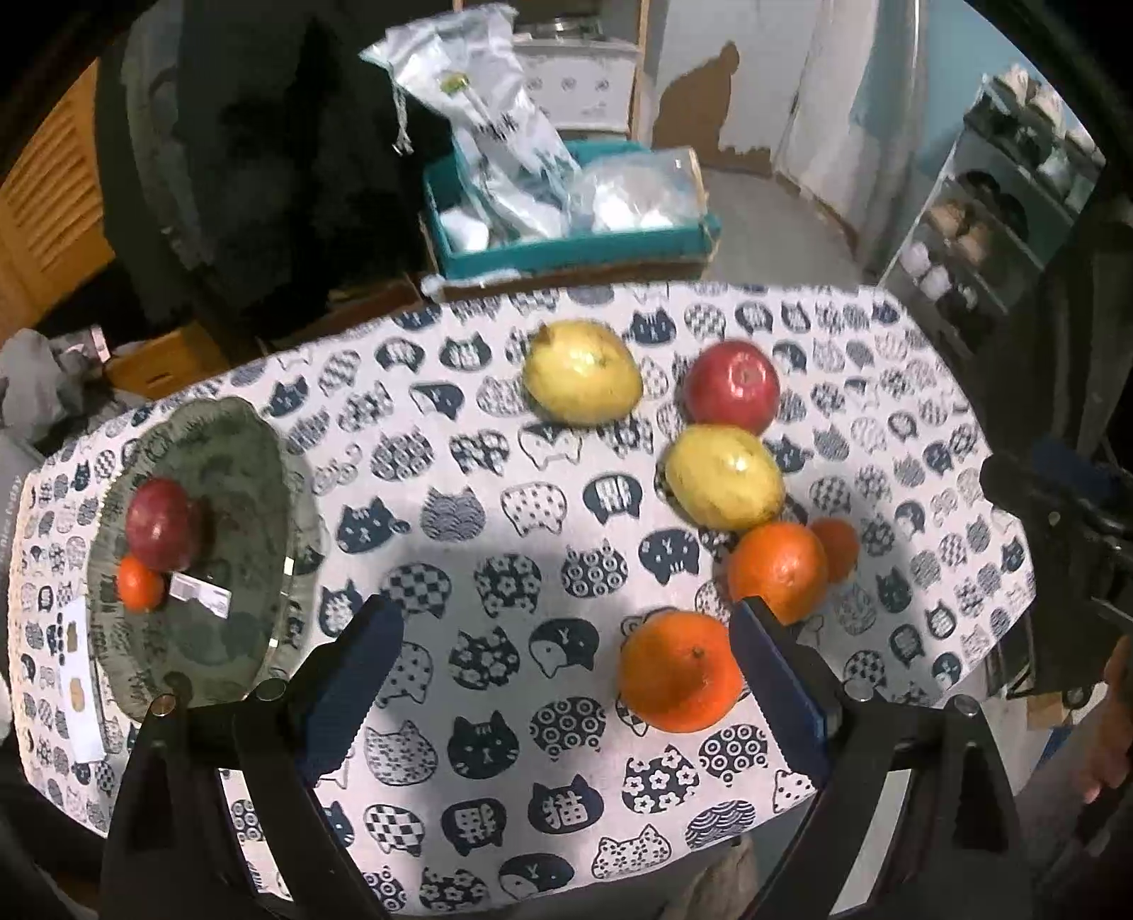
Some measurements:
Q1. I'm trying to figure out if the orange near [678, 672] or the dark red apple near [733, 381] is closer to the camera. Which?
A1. orange

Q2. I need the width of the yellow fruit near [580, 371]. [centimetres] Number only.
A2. 7.5

